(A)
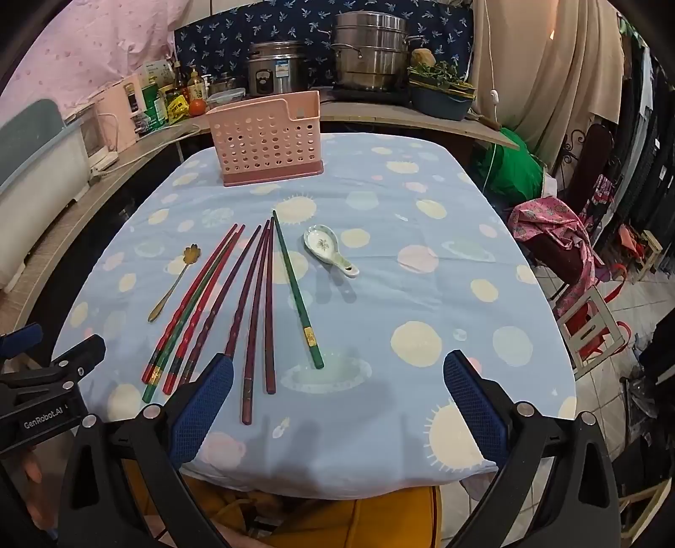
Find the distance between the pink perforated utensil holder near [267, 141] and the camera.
36.9 centimetres

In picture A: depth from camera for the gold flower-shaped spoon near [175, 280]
27.9 centimetres

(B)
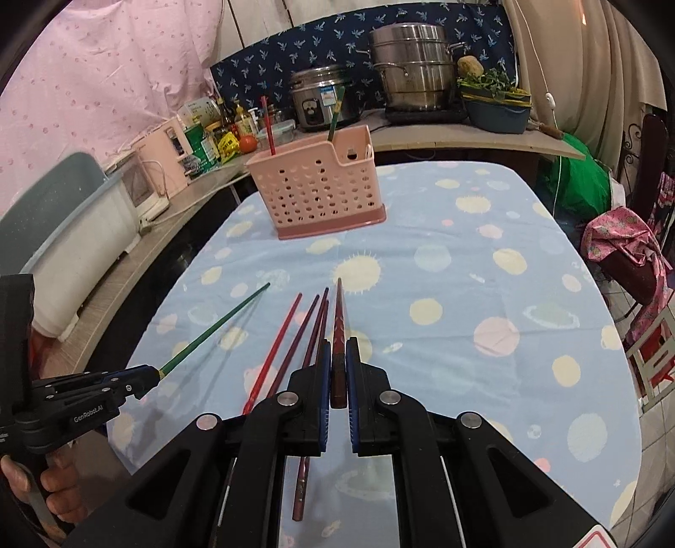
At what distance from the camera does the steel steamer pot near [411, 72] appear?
58.0 centimetres

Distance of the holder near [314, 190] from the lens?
37.1 centimetres

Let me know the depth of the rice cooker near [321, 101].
77.5 centimetres

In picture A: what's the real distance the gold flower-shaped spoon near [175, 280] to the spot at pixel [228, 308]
9.7 centimetres

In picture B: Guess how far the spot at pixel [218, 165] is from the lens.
85.3 centimetres

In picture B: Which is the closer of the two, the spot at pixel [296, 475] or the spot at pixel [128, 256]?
the spot at pixel [296, 475]

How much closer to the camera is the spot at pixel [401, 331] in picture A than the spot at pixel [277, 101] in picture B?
83.1 centimetres

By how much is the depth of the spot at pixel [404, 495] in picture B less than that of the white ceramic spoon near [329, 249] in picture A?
26.3 centimetres

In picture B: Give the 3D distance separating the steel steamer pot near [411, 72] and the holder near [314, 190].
60.4 centimetres

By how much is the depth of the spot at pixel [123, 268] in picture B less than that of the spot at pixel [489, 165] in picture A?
39.2 centimetres

